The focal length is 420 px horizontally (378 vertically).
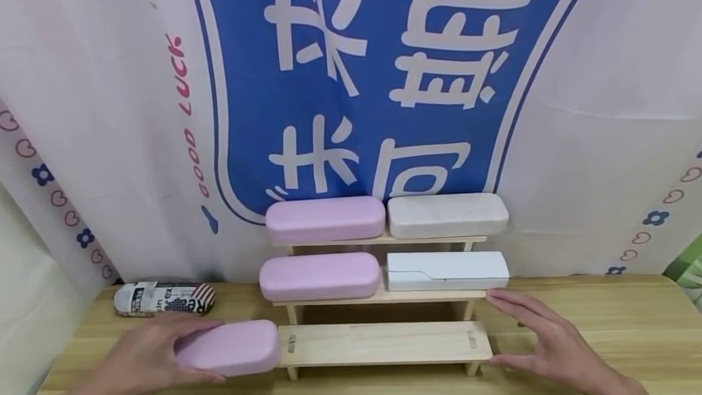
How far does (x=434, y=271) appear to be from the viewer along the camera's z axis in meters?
0.55

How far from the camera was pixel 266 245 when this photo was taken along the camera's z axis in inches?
25.61

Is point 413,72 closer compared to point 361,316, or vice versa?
point 413,72

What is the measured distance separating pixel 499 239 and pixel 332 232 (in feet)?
0.90

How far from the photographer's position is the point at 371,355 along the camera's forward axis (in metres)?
0.55

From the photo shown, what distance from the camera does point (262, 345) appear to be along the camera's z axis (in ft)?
1.56

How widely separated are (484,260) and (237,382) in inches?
15.19

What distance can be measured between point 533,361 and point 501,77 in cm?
37.7

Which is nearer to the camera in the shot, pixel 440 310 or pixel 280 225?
pixel 280 225

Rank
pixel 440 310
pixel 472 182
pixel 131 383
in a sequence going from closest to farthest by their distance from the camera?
1. pixel 131 383
2. pixel 472 182
3. pixel 440 310

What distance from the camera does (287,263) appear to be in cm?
55.1

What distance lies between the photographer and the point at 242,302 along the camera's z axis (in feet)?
2.32

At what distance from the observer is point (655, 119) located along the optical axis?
500 mm

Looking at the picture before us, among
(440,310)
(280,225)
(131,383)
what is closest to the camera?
(131,383)

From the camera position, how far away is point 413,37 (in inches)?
16.41

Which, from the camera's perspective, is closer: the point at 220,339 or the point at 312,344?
the point at 220,339

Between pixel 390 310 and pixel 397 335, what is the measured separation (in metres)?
0.11

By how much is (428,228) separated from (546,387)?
295mm

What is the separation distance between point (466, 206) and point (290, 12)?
33.6 centimetres

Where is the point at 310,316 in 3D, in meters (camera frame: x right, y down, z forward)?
(-0.067, 0.219, 0.675)

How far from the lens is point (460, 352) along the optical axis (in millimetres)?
547

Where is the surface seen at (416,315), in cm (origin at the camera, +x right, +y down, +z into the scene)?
(10.9, 21.8, 67.9)

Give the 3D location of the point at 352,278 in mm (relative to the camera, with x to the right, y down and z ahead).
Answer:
(2, 118, 542)
